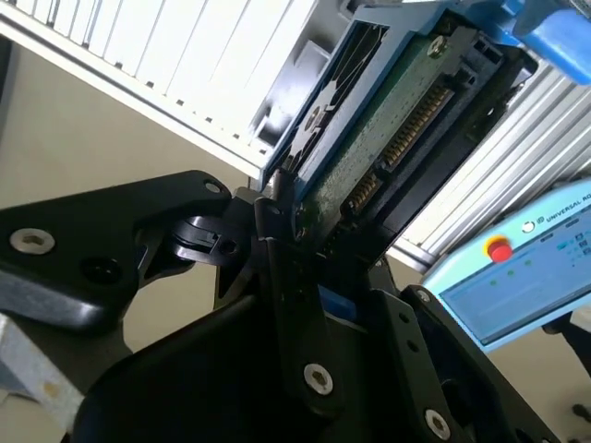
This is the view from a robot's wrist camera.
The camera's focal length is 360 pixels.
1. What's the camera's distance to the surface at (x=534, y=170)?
49.7cm
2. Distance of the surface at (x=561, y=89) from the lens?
44.4cm
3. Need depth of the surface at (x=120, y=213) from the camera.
7.9cm
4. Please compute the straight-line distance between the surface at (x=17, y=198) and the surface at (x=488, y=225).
167.9cm
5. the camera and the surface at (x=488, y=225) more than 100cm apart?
No
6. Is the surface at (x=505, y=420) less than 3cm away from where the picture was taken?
No
